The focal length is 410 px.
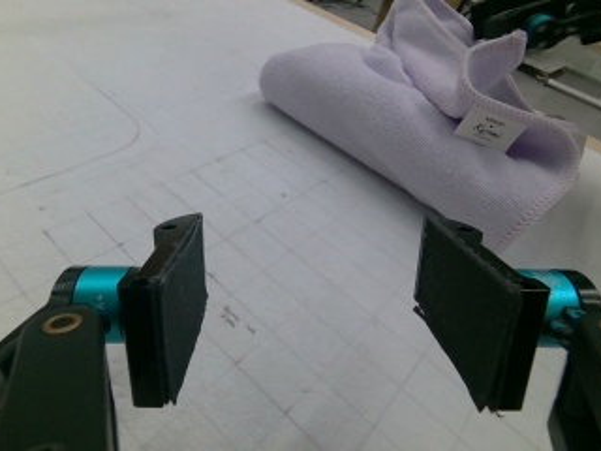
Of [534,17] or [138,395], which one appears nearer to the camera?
[138,395]

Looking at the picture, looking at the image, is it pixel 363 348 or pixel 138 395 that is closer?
pixel 138 395

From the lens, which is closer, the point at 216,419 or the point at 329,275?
the point at 216,419

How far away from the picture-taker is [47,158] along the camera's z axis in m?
0.194

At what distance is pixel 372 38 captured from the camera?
48.1 centimetres

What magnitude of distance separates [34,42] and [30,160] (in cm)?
14.3

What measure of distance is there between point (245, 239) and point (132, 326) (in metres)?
0.122

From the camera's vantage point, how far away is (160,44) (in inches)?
12.78

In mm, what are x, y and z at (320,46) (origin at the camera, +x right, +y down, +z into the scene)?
(12, -116, 264)

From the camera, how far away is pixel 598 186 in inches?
13.18

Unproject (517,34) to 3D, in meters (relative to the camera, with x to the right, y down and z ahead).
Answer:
(0.109, -0.096, 0.212)

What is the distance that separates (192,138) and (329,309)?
0.437ft

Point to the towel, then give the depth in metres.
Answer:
(410, 113), 0.224 metres

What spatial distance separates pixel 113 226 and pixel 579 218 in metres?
0.293

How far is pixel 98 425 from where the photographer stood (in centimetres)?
4.6

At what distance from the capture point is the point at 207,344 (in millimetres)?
146

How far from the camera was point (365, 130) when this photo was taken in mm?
233

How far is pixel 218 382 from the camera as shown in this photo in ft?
0.450
